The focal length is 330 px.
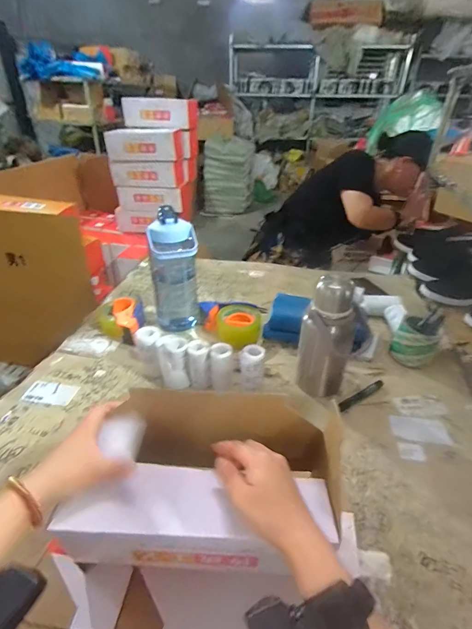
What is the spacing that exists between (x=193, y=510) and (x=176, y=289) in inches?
20.00

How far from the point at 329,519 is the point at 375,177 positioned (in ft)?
4.794

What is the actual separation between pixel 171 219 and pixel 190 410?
45.1cm

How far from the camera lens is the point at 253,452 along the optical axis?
1.152ft

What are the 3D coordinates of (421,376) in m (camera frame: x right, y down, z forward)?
(0.411, 0.138, 0.736)

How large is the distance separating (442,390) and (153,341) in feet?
2.019

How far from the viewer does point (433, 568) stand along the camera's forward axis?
447 mm

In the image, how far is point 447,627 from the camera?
15.81 inches

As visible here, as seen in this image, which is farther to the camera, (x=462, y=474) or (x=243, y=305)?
(x=243, y=305)

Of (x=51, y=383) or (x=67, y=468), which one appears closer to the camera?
(x=67, y=468)

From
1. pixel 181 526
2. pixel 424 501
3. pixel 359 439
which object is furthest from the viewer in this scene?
pixel 359 439

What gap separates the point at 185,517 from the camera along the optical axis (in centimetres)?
35.0

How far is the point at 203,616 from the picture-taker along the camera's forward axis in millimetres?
390

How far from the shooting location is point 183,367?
2.212 ft

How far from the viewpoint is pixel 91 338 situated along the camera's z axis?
835 millimetres

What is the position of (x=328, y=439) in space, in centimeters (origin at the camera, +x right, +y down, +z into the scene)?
(16.2, 21.9, 58.4)

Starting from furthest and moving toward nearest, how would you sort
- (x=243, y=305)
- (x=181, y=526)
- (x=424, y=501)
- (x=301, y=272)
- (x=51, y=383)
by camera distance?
(x=301, y=272) → (x=243, y=305) → (x=51, y=383) → (x=424, y=501) → (x=181, y=526)

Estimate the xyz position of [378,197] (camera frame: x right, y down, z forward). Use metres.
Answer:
(0.649, -0.535, 1.516)

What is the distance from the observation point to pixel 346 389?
0.687 meters

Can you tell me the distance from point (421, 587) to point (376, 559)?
58 mm

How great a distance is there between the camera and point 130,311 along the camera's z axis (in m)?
0.827

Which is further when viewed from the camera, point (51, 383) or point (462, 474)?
point (51, 383)

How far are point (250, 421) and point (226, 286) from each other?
2.139 feet
